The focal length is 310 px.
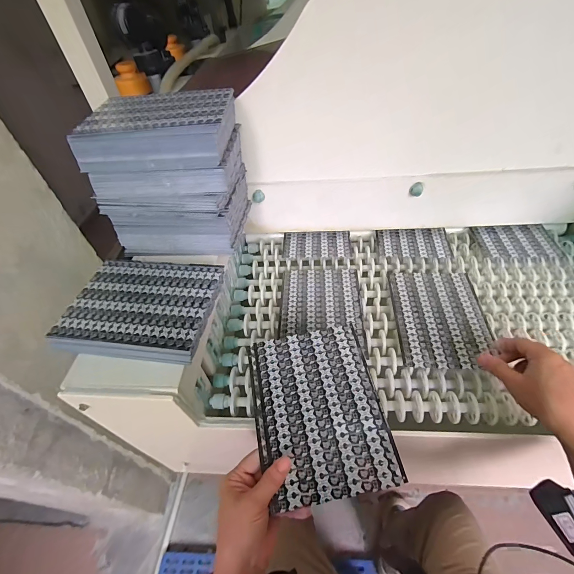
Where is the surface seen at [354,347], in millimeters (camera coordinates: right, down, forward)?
(92, 83, 419)

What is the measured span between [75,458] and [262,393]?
617 millimetres

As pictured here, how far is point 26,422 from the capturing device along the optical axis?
23.71 inches

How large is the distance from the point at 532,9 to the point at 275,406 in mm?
704

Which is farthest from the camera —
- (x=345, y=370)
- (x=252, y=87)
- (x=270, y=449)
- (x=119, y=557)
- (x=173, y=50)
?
(x=173, y=50)

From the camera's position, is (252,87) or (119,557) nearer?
(252,87)

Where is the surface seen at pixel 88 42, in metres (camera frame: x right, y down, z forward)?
(-0.323, -0.398, 0.500)

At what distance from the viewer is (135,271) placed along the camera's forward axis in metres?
0.462

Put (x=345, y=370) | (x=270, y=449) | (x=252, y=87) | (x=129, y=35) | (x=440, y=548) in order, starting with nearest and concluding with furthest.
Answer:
(x=270, y=449) < (x=345, y=370) < (x=252, y=87) < (x=440, y=548) < (x=129, y=35)

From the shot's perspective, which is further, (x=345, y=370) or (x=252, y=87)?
(x=252, y=87)

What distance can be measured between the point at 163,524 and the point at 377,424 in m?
1.173

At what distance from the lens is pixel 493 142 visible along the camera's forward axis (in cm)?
61.4

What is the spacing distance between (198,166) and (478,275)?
0.528 m

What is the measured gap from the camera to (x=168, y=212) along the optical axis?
1.544 ft

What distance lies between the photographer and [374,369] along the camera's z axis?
470 mm

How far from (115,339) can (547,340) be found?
62.9 centimetres

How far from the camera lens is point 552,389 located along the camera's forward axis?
329 mm

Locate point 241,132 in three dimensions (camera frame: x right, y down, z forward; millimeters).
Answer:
(-79, -266, 529)

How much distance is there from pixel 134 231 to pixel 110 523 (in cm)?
120.3

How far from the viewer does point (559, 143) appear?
562mm

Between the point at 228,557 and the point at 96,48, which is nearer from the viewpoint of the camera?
the point at 228,557

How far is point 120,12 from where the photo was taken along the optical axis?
64.1 cm

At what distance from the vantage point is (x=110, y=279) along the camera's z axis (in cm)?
45.7
